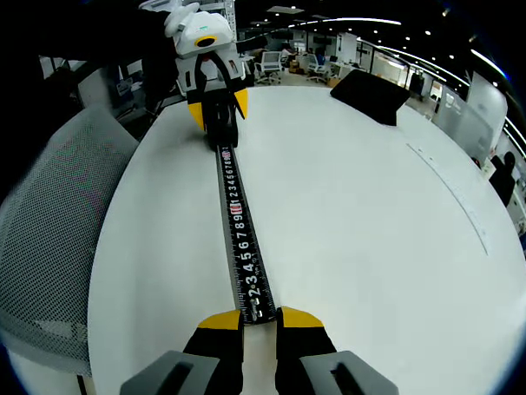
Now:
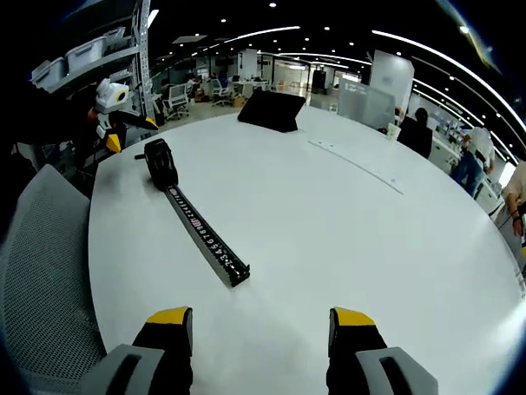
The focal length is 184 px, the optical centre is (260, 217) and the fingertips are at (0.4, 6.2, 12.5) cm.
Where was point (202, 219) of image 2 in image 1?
[246, 205]
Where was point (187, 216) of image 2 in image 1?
[227, 195]
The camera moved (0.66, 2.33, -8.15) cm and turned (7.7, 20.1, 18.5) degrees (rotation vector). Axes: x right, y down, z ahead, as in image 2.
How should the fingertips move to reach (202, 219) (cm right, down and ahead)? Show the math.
Match in image 1: (246, 205)
Lens distortion: small
Corrected for the turn = (246, 205) rotated by (-7.7, -20.1, -18.5) degrees = (178, 246)
Shift in y = 246 - 219 = 27 px
Pixels from centre = 246 - 217 = 29 px
Depth = (focal length · move down - pixels from centre · move ahead) / shift = (184 · 2.33 - 29 · (-8.15)) / 27 = (428.72 - (-236.35)) / 27 = 665.07 / 27 = 24.6 cm
Right of the camera ≈ -8.1 cm
Down from the camera ≈ 0.2 cm
From the fingertips = (right, down, depth) - fingertips = (-8.1, 0.2, 24.6) - (0.4, 6.2, 12.5) = (-8.5, -6.0, 12.1) cm
Between the fingers? no
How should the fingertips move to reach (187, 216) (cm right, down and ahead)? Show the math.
Match in image 1: (227, 195)
Lens distortion: too large to triangulate
Depth by eye ≈ 24.8 cm
Right of the camera ≈ -10.5 cm
Down from the camera ≈ -0.2 cm
From the fingertips = (right, down, depth) - fingertips = (-10.5, -0.2, 24.8) - (0.4, 6.2, 12.5) = (-10.9, -6.4, 12.3) cm
Between the fingers? no
